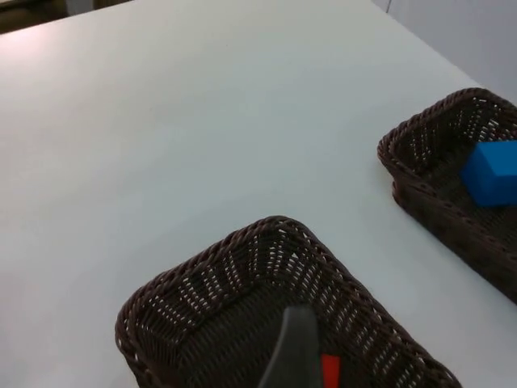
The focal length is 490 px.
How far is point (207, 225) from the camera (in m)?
0.530
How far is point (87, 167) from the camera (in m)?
0.569
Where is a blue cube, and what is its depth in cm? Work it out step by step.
Position in the image: (489, 173)
Endpoints: (488, 142), (488, 205)
Apparent span = 205 - 142 = 63 px
Actual span: about 6.8 cm
Depth = focal length * actual span / apparent span = 490 * 6.8 / 63 = 52.9 cm
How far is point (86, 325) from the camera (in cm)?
45.3
